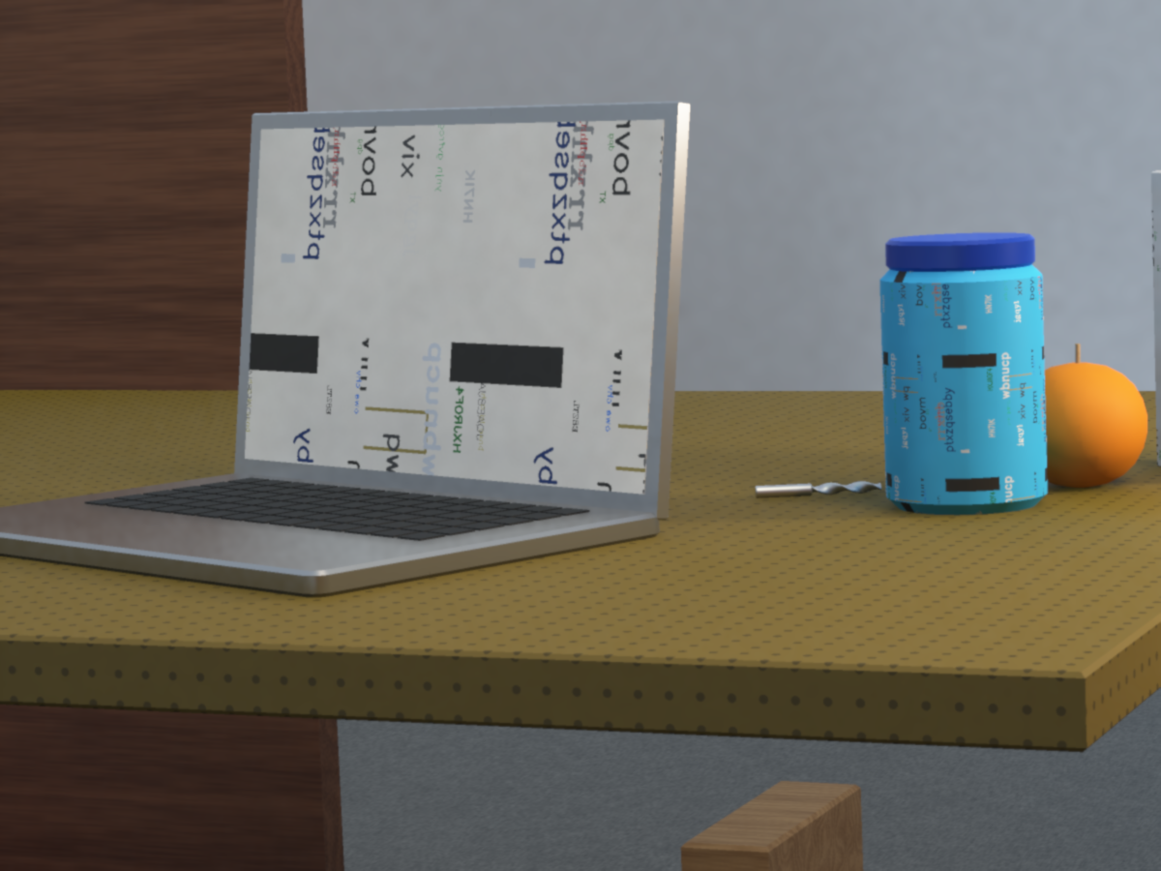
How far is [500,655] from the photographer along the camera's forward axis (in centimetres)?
129.8

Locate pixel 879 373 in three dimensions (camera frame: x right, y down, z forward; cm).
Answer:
(58.7, -12.2, 646.1)

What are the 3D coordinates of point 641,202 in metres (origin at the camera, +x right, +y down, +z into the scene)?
(0.030, -0.113, 1.608)

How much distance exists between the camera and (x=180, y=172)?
2812 millimetres

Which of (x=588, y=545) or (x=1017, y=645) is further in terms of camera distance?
(x=588, y=545)

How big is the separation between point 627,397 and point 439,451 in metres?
0.14

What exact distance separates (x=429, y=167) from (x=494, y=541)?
0.899 ft

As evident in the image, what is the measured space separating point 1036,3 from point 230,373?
418.6 centimetres

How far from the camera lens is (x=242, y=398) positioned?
1826 millimetres

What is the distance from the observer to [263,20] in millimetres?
2764

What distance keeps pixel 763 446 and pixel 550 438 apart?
33.3 centimetres

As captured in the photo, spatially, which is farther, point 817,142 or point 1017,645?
point 817,142

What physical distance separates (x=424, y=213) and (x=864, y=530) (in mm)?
301

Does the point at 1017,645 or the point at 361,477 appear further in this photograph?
the point at 361,477

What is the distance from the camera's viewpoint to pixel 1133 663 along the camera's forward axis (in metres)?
1.28

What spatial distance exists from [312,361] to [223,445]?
311 millimetres

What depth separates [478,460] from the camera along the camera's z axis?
168.7cm

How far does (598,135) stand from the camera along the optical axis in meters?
1.63

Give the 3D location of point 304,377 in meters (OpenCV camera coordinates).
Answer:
(-0.150, -0.031, 1.787)

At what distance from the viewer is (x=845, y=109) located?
6.35 m

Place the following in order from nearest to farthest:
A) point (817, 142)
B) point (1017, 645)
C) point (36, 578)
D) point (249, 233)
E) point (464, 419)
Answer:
point (1017, 645) → point (36, 578) → point (464, 419) → point (249, 233) → point (817, 142)

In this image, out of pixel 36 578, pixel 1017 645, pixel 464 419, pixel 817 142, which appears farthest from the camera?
pixel 817 142

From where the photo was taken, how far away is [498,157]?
1681 millimetres
